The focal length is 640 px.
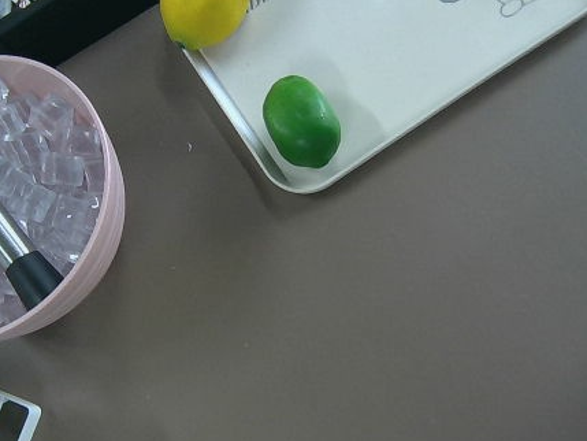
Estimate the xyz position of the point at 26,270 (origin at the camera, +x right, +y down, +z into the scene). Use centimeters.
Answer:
(-16.6, 3.1, 39.5)

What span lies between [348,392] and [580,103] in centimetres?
26.5

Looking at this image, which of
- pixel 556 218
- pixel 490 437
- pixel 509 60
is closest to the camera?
pixel 490 437

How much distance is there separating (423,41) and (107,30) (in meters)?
0.262

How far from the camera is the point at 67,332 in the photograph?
0.471 meters

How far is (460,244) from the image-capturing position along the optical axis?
17.53 inches

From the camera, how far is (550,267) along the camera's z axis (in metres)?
0.430

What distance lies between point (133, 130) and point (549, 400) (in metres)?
0.366

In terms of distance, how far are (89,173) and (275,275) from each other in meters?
0.148

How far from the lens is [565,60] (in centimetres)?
47.6

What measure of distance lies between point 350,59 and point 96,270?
250mm

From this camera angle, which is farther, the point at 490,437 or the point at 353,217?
the point at 353,217

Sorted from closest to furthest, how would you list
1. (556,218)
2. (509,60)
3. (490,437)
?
1. (490,437)
2. (556,218)
3. (509,60)

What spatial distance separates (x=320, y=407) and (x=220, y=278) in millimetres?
118

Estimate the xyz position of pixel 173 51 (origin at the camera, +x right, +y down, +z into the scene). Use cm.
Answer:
(-9.9, -13.8, 53.3)

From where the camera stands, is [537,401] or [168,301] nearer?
[537,401]

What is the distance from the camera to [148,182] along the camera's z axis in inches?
19.66

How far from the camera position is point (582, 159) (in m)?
0.451

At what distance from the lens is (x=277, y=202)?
1.566ft

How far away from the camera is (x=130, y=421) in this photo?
1.451ft

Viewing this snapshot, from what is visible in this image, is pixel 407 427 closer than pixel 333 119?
Yes

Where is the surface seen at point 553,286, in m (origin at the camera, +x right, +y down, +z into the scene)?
(0.175, 0.045, 0.426)

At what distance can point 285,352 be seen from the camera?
44.0cm
